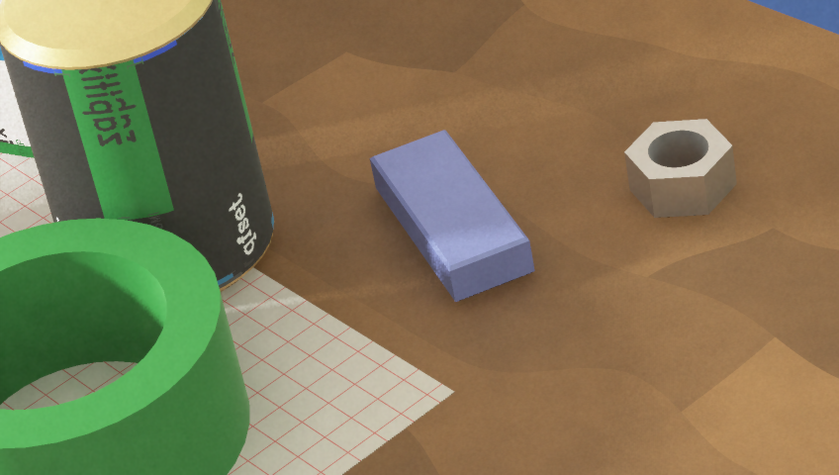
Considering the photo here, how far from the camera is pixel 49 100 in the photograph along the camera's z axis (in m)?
0.914

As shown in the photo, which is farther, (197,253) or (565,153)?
(565,153)

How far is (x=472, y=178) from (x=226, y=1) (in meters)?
0.185

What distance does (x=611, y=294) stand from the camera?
936 mm

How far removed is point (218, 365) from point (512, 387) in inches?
3.81

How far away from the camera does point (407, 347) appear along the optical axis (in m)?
0.932

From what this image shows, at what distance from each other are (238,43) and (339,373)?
0.676 feet

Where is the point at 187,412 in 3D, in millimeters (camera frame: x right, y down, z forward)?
(-72, 54, 870)

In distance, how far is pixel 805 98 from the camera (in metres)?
1.003

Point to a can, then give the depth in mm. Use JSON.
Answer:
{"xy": [141, 120], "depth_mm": 914}

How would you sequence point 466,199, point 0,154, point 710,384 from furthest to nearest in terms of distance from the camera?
1. point 0,154
2. point 466,199
3. point 710,384

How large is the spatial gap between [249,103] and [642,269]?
18.8 cm

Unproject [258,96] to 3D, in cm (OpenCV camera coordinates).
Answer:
(-6.0, -5.3, 105.8)

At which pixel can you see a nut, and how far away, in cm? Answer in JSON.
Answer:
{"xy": [681, 168], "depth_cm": 95.5}

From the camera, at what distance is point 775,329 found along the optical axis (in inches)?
35.82

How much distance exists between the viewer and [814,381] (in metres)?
0.887

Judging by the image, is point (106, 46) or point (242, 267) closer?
point (106, 46)

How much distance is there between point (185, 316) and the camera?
885 mm

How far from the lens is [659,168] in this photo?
0.957 metres
